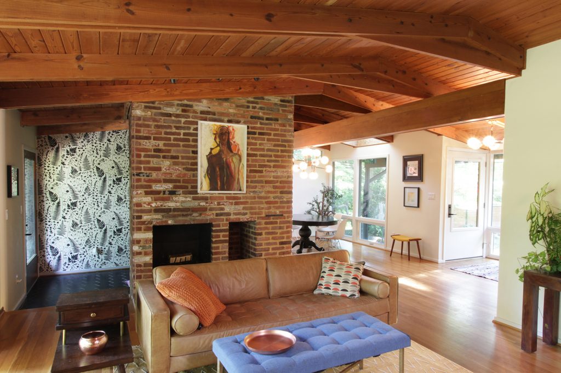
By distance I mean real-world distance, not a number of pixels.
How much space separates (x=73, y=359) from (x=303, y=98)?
15.7ft

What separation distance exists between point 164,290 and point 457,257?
20.8 feet

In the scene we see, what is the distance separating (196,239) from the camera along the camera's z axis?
4.88m

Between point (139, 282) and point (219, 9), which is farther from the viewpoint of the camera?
point (139, 282)

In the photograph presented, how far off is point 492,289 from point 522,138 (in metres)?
2.59

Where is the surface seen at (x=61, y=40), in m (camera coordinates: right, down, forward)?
(-1.59, -1.06, 2.69)

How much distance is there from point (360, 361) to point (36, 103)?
393 cm

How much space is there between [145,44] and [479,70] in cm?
384

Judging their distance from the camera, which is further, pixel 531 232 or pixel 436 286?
pixel 436 286

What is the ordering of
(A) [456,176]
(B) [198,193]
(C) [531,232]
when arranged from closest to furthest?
1. (C) [531,232]
2. (B) [198,193]
3. (A) [456,176]

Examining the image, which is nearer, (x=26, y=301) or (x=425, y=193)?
(x=26, y=301)

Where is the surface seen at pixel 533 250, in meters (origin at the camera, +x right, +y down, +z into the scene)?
(2.55, 0.65, 3.73)

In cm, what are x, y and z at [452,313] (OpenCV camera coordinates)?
(202, 149, 434)

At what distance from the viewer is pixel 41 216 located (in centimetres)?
618

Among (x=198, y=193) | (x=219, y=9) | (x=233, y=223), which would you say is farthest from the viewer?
(x=233, y=223)

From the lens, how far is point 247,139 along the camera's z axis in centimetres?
486

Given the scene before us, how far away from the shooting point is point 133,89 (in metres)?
4.09

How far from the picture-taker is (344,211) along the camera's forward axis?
9.84 m

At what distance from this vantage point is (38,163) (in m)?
6.11

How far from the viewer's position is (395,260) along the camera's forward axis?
23.9 ft

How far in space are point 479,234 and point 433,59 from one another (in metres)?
4.67

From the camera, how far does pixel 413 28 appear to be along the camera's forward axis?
9.76 feet

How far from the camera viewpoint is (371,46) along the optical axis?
12.9ft
